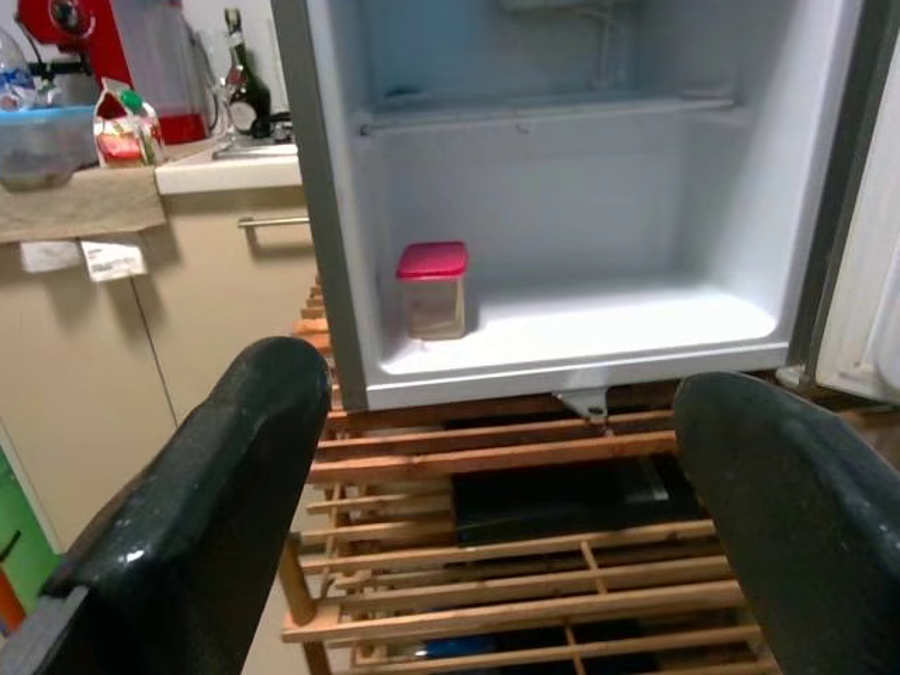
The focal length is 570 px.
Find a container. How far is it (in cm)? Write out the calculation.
Location: (432, 287)
Edges: (402, 290), (464, 290)
Apparent size = 464 - 402 = 62 px
Actual size ~ 5.4 cm
Depth = focal length * actual size / apparent size = 570 * 5.4 / 62 = 49.6 cm
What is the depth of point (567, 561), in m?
0.58
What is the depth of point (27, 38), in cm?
95.6
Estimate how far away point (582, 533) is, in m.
0.58
